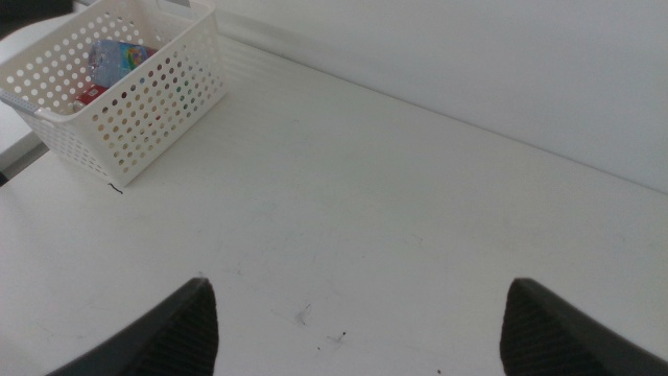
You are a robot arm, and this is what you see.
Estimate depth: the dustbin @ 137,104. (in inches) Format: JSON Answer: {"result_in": 23.4}
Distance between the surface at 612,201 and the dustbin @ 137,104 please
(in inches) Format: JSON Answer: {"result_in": 23.9}
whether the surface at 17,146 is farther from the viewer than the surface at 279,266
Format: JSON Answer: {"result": true}
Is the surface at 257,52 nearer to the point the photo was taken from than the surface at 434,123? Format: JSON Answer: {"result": false}
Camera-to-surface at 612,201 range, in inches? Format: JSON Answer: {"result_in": 23.4}
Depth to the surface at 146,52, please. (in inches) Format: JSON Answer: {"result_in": 28.0}
